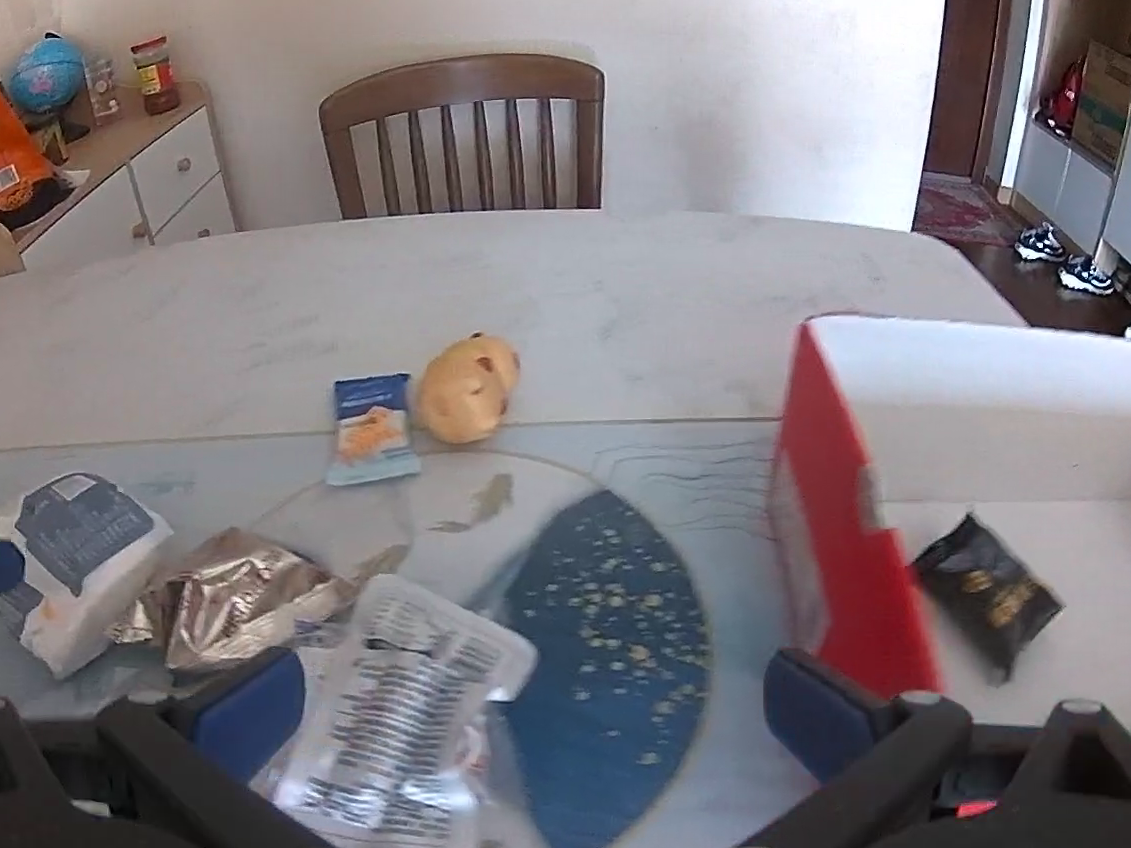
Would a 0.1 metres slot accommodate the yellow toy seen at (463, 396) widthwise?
yes
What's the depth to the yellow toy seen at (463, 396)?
It's about 0.371 metres away.
